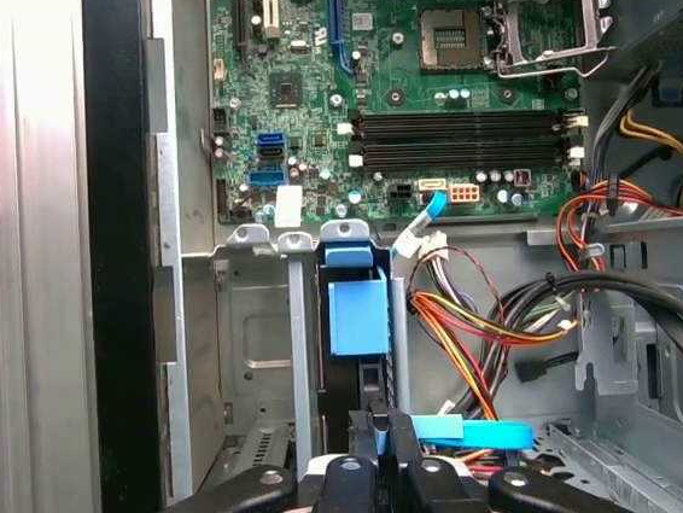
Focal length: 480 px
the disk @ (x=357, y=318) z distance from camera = 17.0 centimeters
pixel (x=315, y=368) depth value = 17.5 centimeters
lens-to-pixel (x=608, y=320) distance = 27.2 centimeters
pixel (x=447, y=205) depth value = 31.3 centimeters
